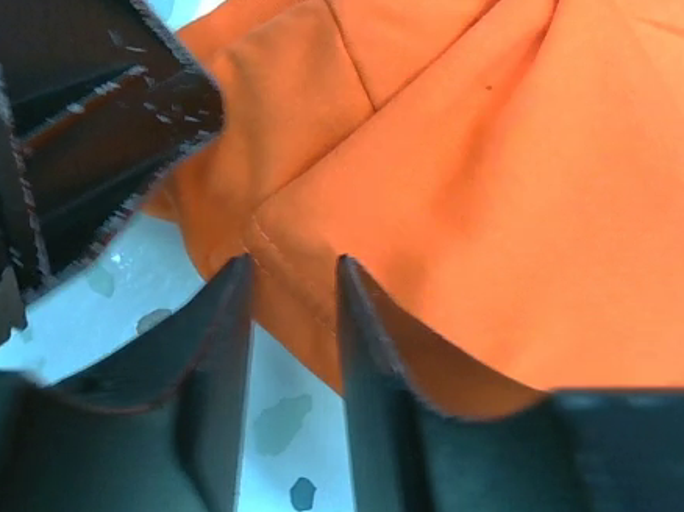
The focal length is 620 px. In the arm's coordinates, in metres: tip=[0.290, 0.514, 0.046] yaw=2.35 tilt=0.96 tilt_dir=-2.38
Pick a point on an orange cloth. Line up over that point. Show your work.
Orange cloth: pixel (502, 80)
Spot straight below the gripper: (292, 273)
Gap right in the picture ≈ 0.050 m
Gap up in the picture ≈ 0.046 m
Picture right, in the arm's axes = (cos(yaw), sin(yaw)) = (cos(2.35), sin(2.35)) = (-0.703, 0.711)
Picture up, in the arm's axes = (-sin(yaw), cos(yaw)) = (-0.711, -0.703)
Move = gap right × picture right + gap up × picture up = 0.050 × (-0.703, 0.711) + 0.046 × (-0.711, -0.703) = (-0.068, 0.003) m
Goal = tip + move = (0.290, 0.514) + (-0.068, 0.003) = (0.222, 0.517) m
Distance to move = √((-0.068)² + 0.003²) = 0.068 m
Lined up to begin with (within 0.02 m)? 0.068 ≥ 0.02, so no
